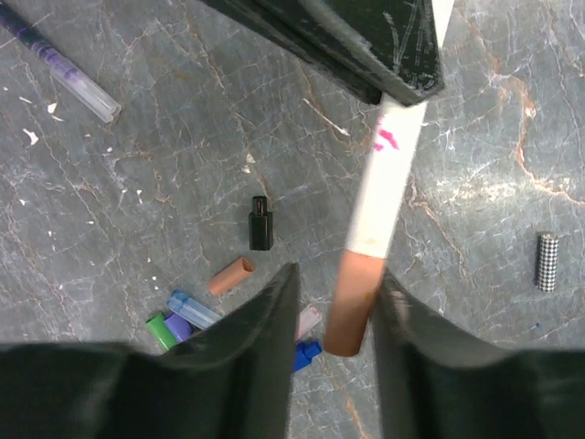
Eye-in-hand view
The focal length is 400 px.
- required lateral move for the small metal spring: right
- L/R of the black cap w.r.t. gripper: left
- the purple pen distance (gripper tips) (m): 0.205
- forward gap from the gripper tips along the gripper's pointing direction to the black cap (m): 0.075
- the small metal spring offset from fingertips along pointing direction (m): 0.061
